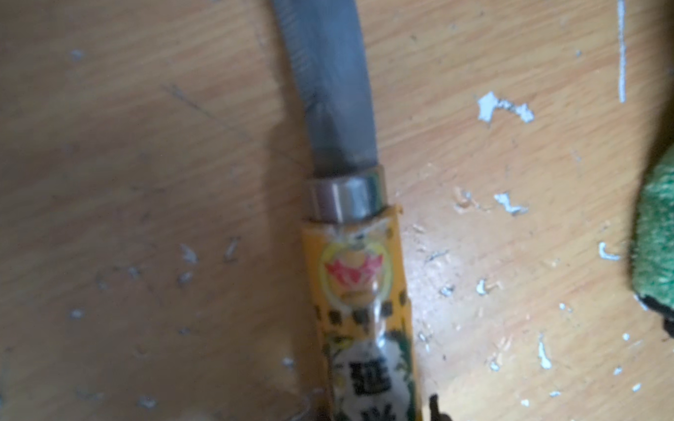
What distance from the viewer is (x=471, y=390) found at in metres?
0.100

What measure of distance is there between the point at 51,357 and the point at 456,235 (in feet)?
0.322

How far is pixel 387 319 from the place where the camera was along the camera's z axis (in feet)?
0.229

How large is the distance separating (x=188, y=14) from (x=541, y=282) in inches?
4.33

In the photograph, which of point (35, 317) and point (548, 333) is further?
point (548, 333)

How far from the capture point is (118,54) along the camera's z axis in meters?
0.069

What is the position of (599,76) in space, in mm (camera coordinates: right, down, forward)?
(71, -34, 84)

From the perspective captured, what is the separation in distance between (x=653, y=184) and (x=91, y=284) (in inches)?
6.00

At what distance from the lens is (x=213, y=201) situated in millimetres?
76

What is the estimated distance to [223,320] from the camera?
81mm

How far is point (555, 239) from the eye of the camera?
3.66 inches

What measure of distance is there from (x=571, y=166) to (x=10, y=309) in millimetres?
138

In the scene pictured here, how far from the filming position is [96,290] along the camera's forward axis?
3.00 inches

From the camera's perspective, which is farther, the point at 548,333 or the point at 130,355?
the point at 548,333

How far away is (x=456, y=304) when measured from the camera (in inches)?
3.62

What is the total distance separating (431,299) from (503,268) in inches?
0.95

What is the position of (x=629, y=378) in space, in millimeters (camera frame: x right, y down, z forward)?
(117, 63, 114)

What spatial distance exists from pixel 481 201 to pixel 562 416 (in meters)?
0.093

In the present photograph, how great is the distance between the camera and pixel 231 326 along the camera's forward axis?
0.269 ft

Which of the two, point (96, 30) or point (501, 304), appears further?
point (501, 304)

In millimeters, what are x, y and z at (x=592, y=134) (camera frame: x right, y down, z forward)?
(72, -20, 88)
